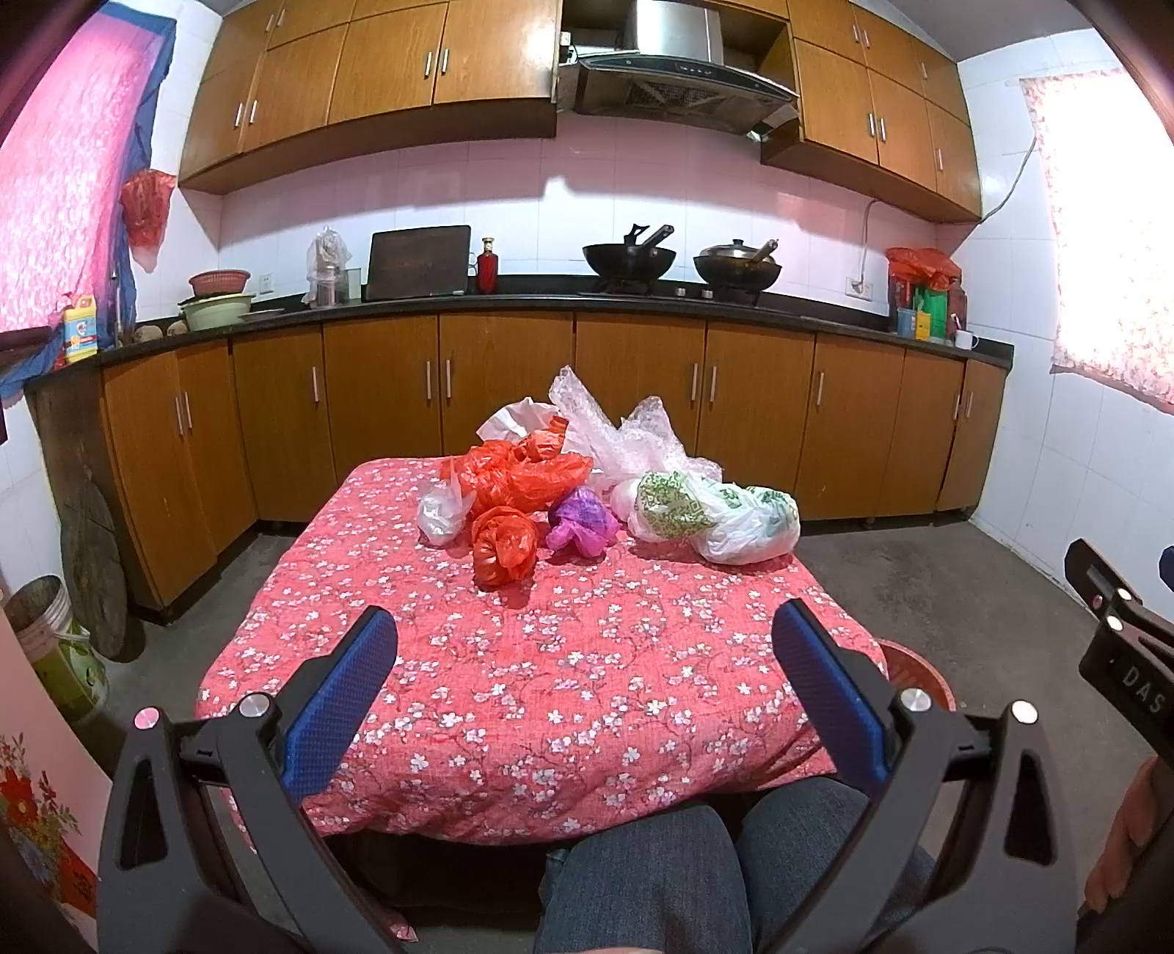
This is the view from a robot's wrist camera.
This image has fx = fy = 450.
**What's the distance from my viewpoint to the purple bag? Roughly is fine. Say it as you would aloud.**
Forty-two centimetres.

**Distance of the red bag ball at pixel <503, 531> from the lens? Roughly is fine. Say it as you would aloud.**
Thirty-eight centimetres.

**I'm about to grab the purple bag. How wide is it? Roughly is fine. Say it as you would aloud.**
Six centimetres.

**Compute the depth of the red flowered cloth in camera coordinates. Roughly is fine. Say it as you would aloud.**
Twenty-seven centimetres.

